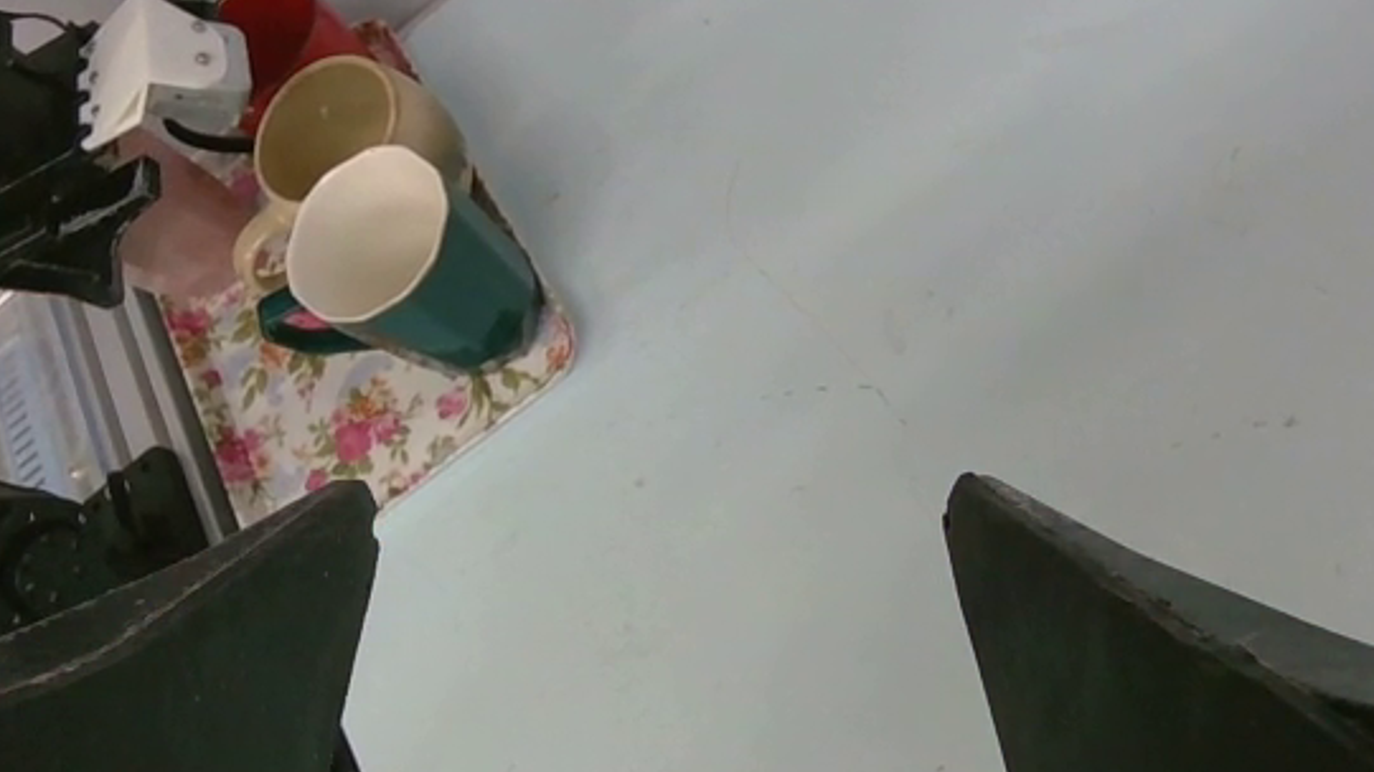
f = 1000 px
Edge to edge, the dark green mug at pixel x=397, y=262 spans 11.1 centimeters.
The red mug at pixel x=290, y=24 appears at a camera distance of 57.1 centimeters.
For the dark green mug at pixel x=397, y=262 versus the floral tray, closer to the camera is the dark green mug.
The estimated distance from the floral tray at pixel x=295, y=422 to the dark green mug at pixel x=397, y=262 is 15.5 centimeters.
